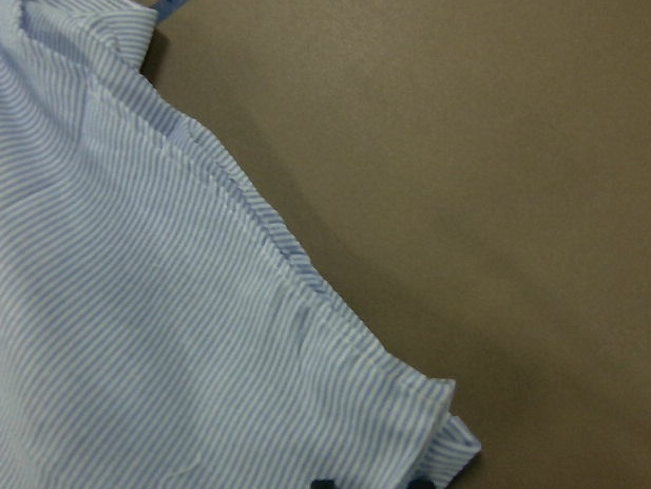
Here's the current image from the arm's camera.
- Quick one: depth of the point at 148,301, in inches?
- Approximately 6.8 inches.
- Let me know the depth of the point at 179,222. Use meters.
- The depth is 0.176 meters.
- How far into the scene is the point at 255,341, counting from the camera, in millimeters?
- Looks like 165 millimeters.
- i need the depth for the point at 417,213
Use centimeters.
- About 17.2 centimeters from the camera.
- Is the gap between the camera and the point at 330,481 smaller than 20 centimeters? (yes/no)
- Yes
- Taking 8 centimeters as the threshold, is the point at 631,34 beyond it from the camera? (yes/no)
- Yes
